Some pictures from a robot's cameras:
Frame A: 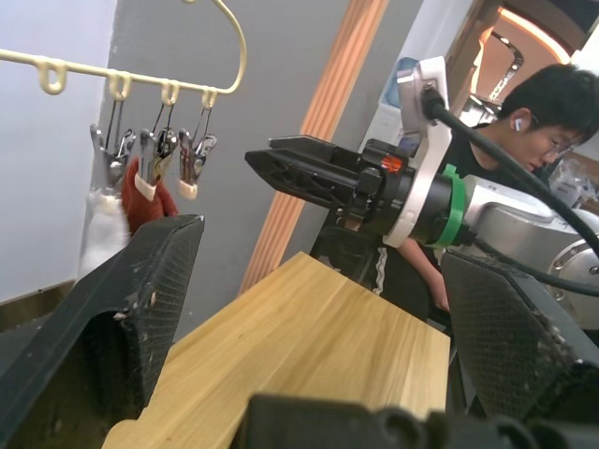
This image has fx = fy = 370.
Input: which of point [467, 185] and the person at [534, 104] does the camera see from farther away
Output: That's the person at [534, 104].
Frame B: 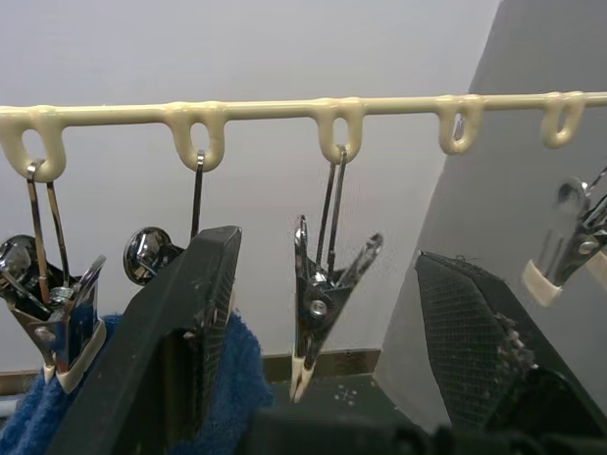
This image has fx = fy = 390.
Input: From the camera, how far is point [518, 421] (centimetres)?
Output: Estimated at 6.6 cm.
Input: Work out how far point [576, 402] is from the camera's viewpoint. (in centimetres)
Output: 6.2 cm from the camera.
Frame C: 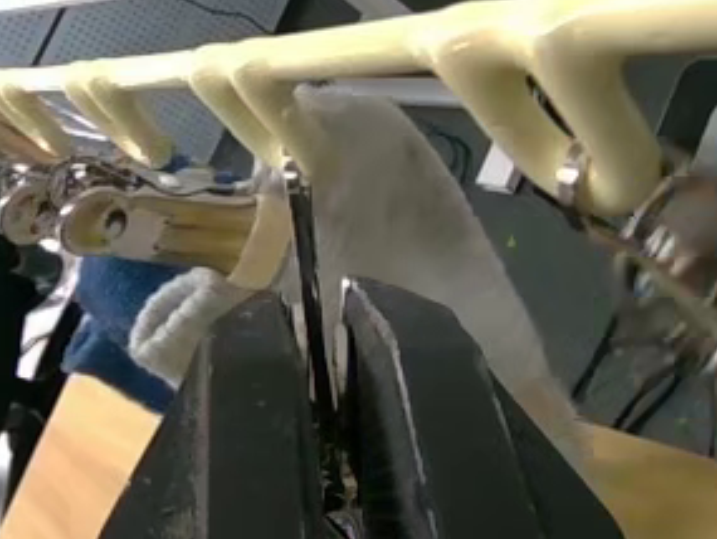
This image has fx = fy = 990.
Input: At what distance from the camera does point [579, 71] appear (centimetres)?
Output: I'd say 8.3 cm.
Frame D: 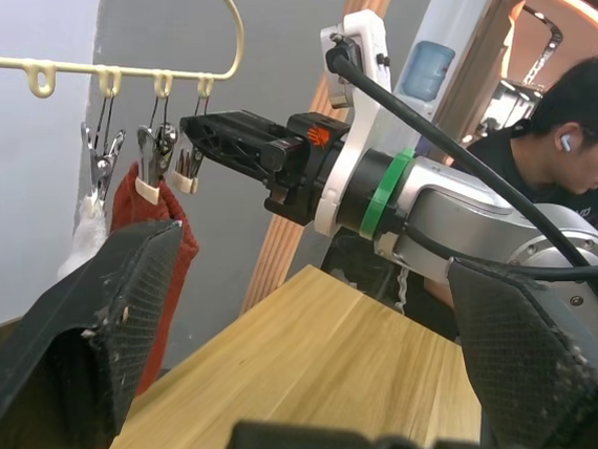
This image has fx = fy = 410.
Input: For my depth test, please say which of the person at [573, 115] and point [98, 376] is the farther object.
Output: That would be the person at [573, 115].
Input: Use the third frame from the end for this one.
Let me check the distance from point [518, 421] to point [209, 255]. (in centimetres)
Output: It's about 6.5 cm.
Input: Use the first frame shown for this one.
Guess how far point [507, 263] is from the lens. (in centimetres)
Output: Around 23.0 cm.
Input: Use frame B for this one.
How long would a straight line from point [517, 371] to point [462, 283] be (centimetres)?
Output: Around 2.2 cm, point to point.
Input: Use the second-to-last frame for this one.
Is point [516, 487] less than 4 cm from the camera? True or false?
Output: false
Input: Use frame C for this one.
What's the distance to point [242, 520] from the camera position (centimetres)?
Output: Looks like 6.5 cm.
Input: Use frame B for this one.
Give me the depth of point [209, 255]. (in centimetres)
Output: 8.1 cm, roughly.
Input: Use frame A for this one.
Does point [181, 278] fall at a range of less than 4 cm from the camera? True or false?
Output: false
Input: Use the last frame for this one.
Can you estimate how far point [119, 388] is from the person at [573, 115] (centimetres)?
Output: About 92.9 cm apart.
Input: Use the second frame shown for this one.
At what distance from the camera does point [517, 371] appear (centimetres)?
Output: Maybe 6.5 cm.
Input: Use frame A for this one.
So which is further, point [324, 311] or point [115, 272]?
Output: Point [324, 311] is further away.
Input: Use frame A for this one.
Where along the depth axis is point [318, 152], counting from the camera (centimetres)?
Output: Roughly 24.8 cm from the viewpoint.
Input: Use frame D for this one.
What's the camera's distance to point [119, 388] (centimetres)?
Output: About 6.7 cm from the camera.
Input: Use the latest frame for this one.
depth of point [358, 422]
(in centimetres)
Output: Maybe 39.2 cm.
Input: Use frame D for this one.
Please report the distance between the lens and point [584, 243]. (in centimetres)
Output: Point [584, 243] sits about 19.1 cm away.
